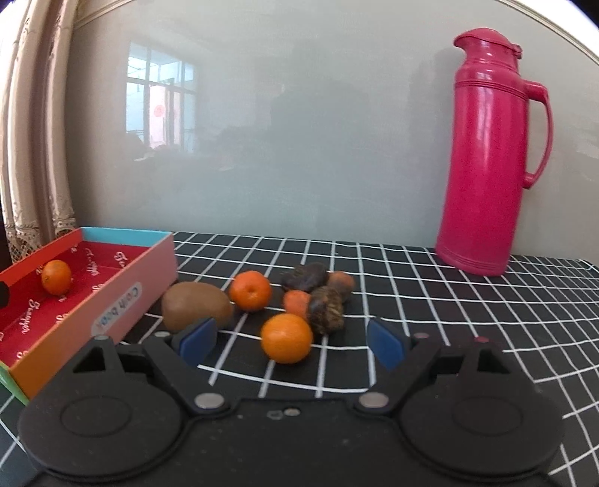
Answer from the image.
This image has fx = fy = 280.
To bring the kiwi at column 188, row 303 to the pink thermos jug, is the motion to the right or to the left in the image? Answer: Right
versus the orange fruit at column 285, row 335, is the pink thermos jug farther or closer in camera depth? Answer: Farther
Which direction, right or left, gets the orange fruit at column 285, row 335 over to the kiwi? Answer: Left
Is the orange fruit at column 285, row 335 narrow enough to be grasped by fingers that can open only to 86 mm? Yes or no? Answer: Yes
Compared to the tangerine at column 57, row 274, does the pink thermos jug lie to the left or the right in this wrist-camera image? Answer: Right
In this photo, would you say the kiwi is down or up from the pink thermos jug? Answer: Down
